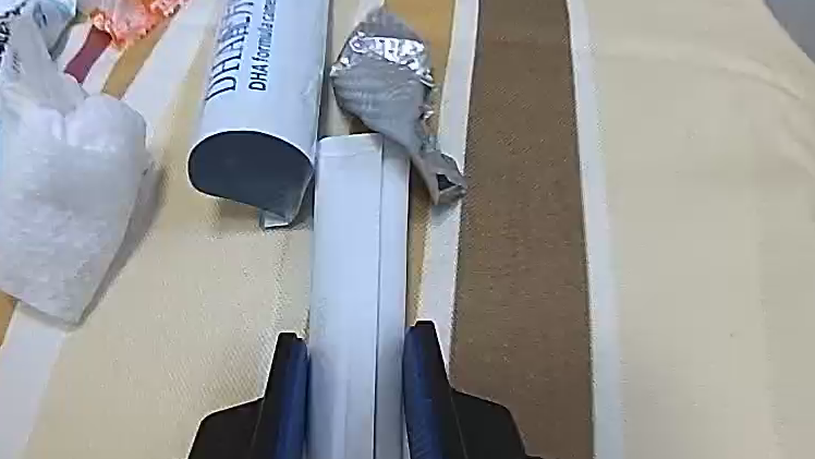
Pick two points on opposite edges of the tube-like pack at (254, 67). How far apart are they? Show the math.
True size: about 3.0 cm
Opposite edges: (210, 63), (326, 75)
Size in pixels = sqrt((326 - 210)^2 + (75 - 63)^2) = 117 px
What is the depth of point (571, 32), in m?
0.201
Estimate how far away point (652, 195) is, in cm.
15.6
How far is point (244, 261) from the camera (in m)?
0.158
